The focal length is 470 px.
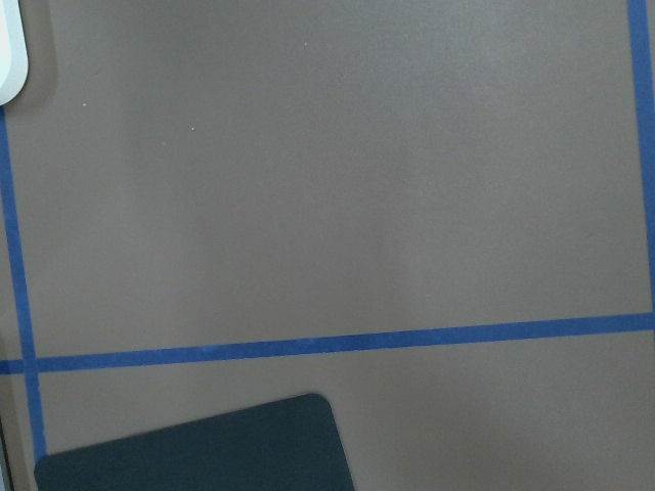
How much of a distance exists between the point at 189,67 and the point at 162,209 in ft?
0.299

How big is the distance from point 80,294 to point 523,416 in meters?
0.289

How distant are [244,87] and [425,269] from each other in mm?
157

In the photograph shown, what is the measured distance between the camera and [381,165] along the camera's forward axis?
28.3cm

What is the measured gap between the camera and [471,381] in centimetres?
28.1

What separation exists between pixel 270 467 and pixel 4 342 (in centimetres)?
19.9

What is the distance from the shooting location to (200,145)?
0.973ft

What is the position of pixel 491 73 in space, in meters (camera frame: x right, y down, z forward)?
(0.095, -0.099, 0.273)

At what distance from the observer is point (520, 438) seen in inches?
10.97

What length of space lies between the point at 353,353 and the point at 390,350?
2.3 centimetres

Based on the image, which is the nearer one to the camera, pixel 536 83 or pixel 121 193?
pixel 536 83

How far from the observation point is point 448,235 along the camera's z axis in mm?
279

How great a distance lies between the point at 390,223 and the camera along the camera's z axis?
0.284 meters

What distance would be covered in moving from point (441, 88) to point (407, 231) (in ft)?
0.283

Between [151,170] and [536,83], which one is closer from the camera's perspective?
[536,83]

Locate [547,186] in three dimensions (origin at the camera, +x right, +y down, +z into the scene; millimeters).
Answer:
(126, -33, 271)

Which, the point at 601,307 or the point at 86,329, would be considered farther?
the point at 86,329

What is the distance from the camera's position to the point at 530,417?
0.278m

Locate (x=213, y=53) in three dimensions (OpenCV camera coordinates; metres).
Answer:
(-0.071, -0.118, 0.293)

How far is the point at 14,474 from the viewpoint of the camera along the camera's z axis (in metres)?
0.321

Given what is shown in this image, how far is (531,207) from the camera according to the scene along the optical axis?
27.3 centimetres
